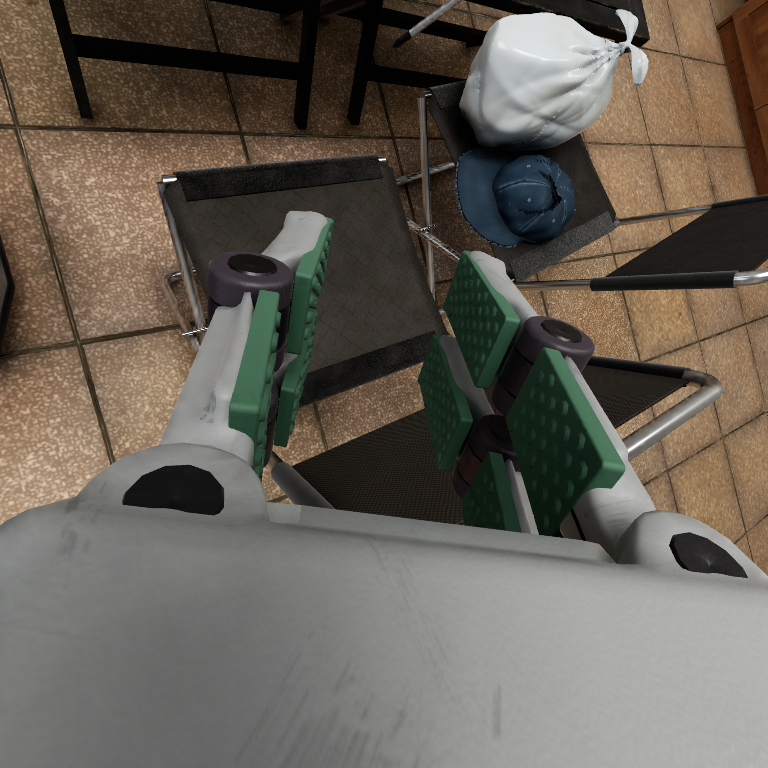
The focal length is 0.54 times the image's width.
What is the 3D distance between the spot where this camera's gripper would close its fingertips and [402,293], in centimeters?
65.0

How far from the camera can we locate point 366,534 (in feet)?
0.130

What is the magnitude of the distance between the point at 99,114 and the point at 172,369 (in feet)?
1.681

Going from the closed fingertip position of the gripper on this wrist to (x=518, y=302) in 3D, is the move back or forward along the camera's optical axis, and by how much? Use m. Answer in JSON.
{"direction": "back", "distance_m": 0.025}

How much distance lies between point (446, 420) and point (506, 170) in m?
0.874

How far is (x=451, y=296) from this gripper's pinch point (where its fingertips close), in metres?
0.027

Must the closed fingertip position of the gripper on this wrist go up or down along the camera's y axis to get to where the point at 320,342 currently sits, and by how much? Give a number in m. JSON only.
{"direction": "up", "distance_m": 0.051}

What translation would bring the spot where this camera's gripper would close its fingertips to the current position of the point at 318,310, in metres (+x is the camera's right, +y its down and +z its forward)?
(-0.105, -0.103, 0.560)

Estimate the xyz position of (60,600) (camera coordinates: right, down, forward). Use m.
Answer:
(-0.021, 0.014, 0.028)

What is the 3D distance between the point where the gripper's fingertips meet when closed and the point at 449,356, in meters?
0.024

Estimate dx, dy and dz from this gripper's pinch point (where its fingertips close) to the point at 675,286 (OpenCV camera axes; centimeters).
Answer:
(41.2, -12.3, 47.7)

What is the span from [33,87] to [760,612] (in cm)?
115.8

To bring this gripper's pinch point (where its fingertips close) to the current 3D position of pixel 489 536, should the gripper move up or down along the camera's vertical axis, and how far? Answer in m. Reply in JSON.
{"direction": "down", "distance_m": 0.032}

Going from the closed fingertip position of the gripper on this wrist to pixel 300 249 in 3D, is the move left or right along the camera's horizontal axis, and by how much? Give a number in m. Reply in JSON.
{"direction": "left", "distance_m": 0.018}

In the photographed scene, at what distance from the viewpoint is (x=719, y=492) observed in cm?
167.2

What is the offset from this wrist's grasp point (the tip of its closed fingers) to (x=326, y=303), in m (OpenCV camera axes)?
(-0.093, -0.116, 0.567)

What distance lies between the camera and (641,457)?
1477 millimetres

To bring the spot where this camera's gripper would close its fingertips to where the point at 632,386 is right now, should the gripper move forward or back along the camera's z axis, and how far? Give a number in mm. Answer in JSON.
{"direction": "forward", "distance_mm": 354}

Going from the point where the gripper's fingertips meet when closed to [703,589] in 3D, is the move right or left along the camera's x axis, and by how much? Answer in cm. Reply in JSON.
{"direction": "right", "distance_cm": 3.2}

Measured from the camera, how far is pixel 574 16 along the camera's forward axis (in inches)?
31.69
